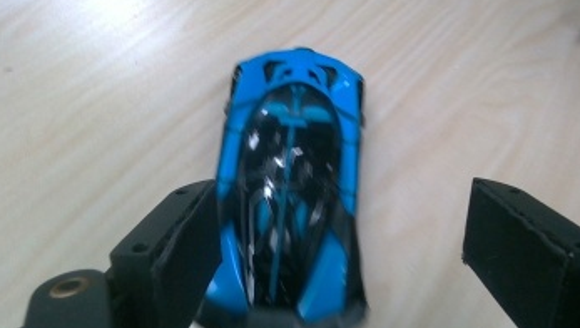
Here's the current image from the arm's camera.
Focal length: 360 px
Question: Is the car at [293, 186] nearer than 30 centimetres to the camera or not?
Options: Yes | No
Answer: Yes

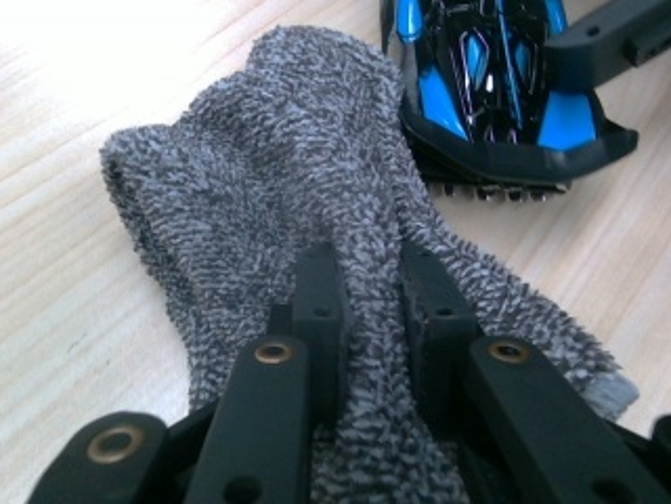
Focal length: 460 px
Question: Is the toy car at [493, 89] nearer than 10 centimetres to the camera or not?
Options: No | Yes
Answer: No

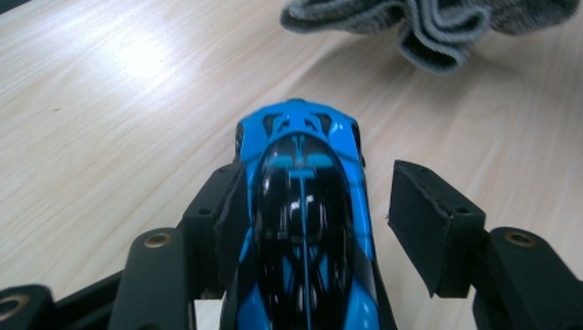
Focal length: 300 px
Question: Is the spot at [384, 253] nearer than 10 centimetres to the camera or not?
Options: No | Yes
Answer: No

